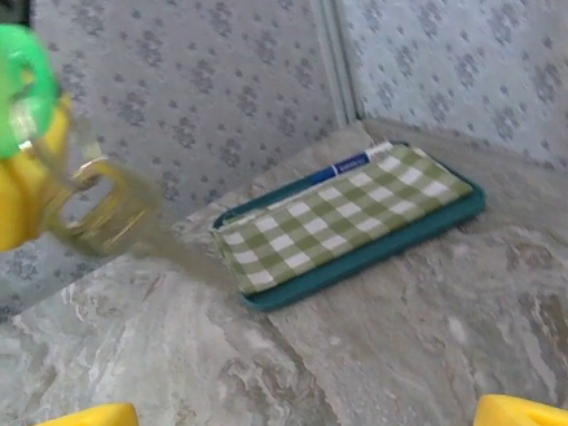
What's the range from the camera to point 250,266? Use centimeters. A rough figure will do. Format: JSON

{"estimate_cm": 60}

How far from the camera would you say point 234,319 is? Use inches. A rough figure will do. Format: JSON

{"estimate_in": 21}

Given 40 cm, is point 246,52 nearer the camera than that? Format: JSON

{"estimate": false}

